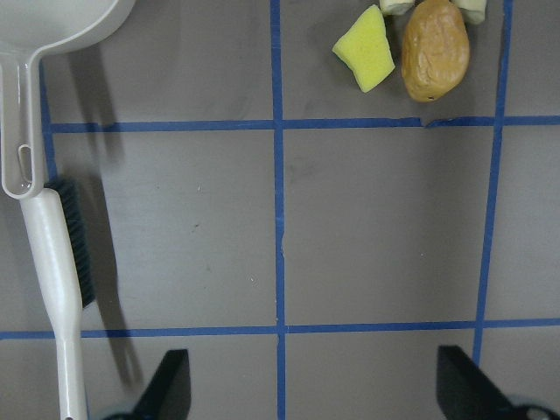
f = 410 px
### If the robot's leftward approach in the camera view was meant to end in line with the sponge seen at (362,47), which error did it make, overshot or stopped short?
overshot

### Which half of the picture would contain the white brush handle seen at (44,214), right or left, after a flip that keeps the left and right edges where they are?
left

### Taking horizontal pixel position as a number rising toward the right, does the white brush handle seen at (44,214) score higher than the sponge?
no

